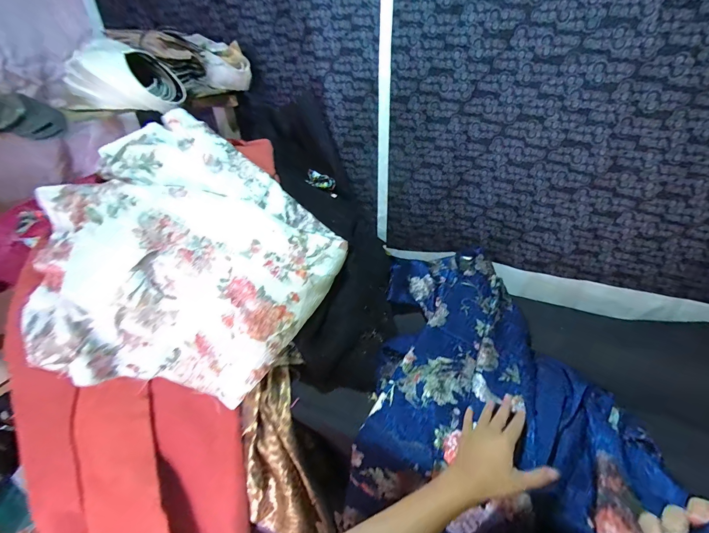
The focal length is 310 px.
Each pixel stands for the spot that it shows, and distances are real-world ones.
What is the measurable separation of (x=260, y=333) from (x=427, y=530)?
34.8cm

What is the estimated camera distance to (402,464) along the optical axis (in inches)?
18.61

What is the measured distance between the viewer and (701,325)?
661mm

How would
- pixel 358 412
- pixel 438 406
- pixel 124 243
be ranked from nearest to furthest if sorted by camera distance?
1. pixel 124 243
2. pixel 438 406
3. pixel 358 412

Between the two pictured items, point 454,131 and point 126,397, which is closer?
point 126,397

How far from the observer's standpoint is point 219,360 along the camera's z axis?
0.52m

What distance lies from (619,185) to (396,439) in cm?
73.7

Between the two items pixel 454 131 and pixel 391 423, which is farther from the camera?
pixel 454 131

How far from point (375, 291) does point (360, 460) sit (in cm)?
32.1

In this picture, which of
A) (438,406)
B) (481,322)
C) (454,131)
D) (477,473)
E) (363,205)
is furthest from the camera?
(363,205)

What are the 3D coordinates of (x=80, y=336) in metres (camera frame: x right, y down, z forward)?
(-0.404, 0.104, 0.453)

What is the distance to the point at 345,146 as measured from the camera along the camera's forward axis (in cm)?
87.0

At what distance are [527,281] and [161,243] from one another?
972mm

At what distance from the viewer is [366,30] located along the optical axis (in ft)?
2.36

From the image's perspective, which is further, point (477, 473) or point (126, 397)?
point (126, 397)

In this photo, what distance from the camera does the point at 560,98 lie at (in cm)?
66.4

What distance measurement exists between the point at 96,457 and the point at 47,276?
305 mm

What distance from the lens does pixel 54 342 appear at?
43.6 centimetres

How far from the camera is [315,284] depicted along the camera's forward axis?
0.56 metres

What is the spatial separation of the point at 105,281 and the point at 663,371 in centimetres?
109.3

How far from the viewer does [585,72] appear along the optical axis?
2.045ft

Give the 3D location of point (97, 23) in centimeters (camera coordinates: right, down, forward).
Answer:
(-73.6, -69.7, 88.0)

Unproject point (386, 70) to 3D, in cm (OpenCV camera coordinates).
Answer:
(7.8, -47.7, 74.9)
